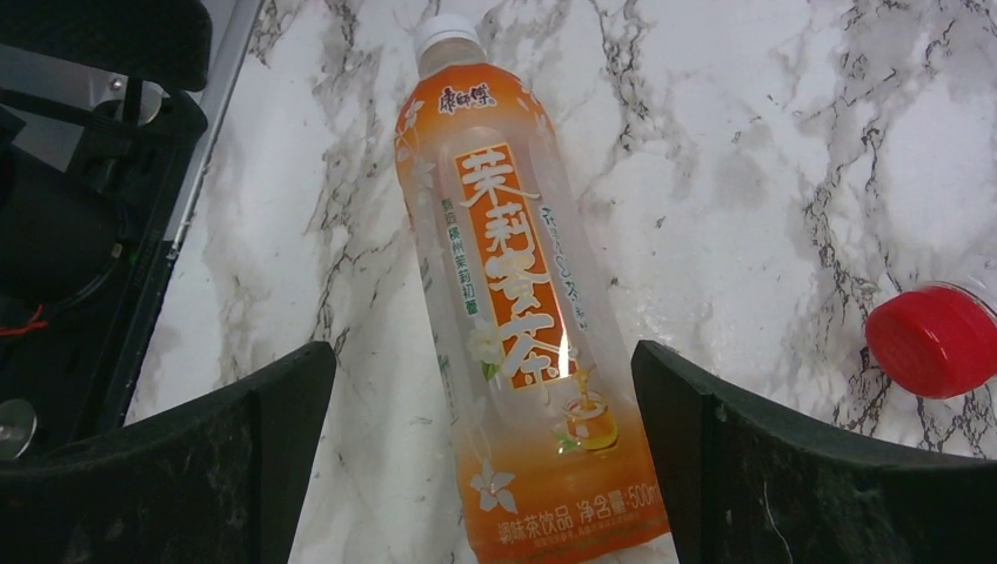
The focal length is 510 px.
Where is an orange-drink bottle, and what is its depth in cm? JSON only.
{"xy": [559, 488], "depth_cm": 12.9}
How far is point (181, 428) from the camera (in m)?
0.084
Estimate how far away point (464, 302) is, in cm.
15.6
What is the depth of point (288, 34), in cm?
30.4
